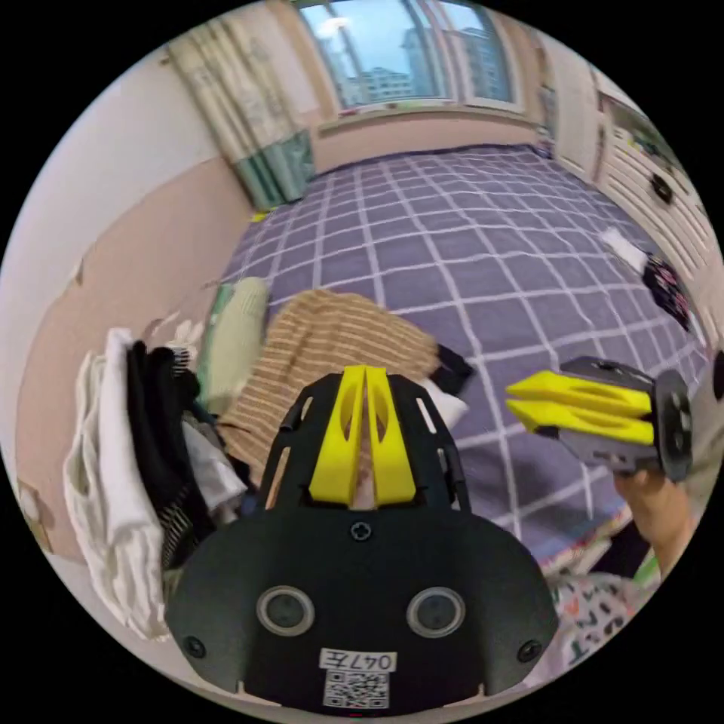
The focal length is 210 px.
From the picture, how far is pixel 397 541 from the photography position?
0.043 meters
